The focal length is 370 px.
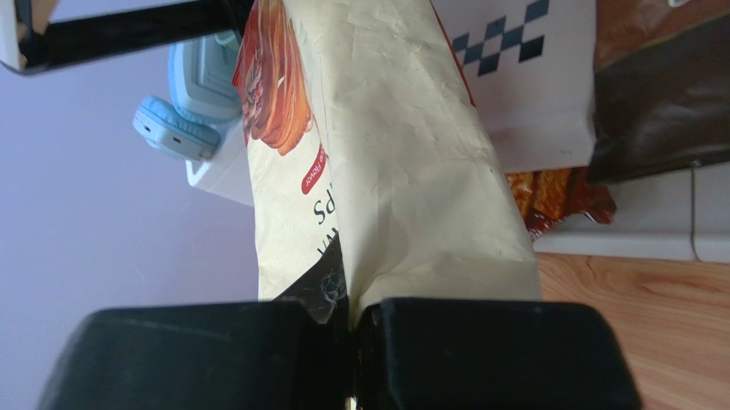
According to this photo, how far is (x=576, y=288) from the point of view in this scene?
33.9cm

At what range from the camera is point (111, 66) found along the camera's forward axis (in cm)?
54.4

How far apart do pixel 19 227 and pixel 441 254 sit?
0.63 meters

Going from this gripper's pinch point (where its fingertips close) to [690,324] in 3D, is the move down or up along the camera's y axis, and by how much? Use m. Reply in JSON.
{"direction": "down", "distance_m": 0.074}

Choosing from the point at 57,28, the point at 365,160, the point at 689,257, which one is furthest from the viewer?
the point at 689,257

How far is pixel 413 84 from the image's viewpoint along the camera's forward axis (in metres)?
0.12

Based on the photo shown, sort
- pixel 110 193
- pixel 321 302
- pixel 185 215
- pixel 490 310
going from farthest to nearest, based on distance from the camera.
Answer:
pixel 185 215 > pixel 110 193 > pixel 321 302 > pixel 490 310

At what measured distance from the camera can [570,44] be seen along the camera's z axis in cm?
16.8

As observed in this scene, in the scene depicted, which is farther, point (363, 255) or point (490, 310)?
point (363, 255)

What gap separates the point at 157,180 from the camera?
59.7 cm

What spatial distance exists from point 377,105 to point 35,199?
602mm

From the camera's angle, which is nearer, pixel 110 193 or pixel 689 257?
pixel 689 257

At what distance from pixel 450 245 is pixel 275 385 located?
0.230 feet

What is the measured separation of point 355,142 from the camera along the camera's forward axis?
110mm

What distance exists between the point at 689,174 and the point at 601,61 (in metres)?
0.23

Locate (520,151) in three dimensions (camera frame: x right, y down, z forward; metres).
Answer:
(0.078, -0.025, 0.179)

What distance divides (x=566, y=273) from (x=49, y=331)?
68.5 centimetres

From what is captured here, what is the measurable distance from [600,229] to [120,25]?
1.339 ft

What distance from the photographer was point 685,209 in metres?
0.28

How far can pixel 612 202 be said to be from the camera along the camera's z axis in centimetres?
30.5

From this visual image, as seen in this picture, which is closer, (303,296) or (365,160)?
(303,296)

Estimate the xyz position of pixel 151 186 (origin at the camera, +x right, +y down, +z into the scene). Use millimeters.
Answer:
(-338, -28, 593)

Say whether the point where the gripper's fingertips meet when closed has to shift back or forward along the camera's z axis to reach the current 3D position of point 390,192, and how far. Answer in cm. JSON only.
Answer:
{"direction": "back", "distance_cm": 4.9}

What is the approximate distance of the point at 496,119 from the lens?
18.6 centimetres

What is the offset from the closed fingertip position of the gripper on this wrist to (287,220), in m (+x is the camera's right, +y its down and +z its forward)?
(-0.036, -0.009, 0.036)

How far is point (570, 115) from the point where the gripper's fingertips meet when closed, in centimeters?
10.6

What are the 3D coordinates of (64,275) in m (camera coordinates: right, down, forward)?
(-0.435, 0.105, 0.534)
